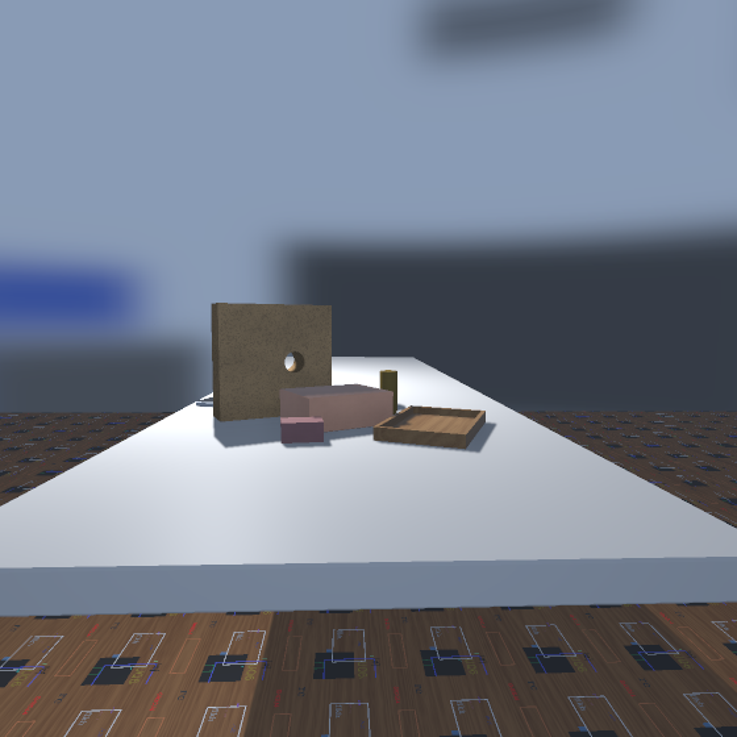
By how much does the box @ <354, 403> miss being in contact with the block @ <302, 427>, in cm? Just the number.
0.9
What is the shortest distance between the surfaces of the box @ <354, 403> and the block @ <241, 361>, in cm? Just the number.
2.6
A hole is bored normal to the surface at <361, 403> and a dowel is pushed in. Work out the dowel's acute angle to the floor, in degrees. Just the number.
0
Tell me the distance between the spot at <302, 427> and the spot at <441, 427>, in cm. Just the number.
19.0
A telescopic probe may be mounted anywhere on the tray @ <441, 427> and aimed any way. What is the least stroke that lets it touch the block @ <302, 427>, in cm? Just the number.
6.0
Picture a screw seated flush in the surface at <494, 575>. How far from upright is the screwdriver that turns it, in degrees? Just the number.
90
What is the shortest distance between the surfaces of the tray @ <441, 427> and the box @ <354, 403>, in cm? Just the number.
0.7
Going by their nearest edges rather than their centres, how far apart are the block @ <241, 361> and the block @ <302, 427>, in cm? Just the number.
13.0
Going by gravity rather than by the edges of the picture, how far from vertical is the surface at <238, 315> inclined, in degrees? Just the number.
0
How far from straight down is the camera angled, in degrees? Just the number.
85
